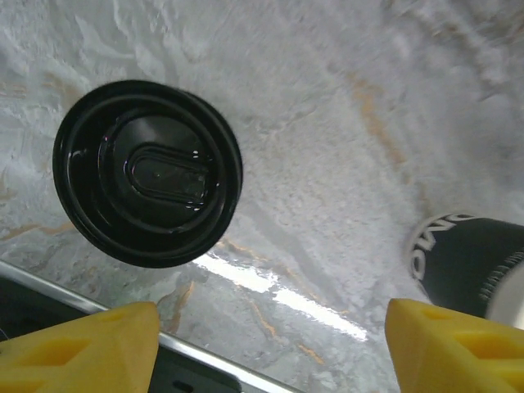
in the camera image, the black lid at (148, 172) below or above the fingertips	above
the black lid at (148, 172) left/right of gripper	left
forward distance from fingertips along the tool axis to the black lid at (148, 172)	10.2 centimetres
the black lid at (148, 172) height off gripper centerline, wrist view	up 0.5 centimetres
